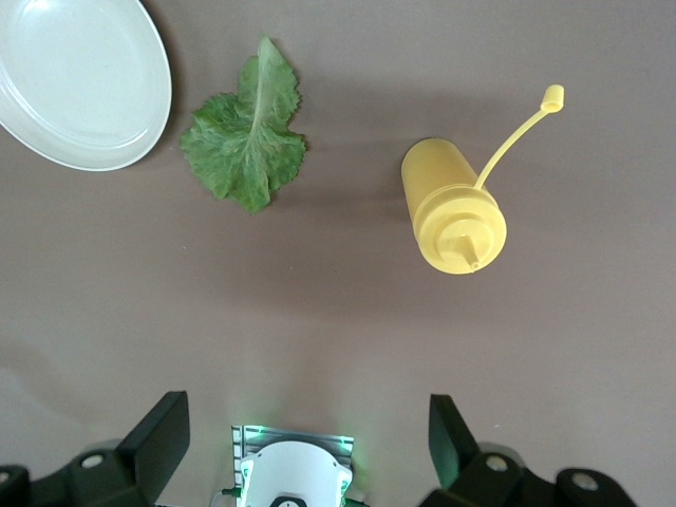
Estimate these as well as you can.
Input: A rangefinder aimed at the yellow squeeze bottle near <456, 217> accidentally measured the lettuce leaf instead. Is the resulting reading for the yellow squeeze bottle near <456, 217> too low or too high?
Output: too high
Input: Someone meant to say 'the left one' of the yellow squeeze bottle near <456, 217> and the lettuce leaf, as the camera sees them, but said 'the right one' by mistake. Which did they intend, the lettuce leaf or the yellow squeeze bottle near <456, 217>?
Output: the lettuce leaf
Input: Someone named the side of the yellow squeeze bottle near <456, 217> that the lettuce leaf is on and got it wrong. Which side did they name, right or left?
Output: right
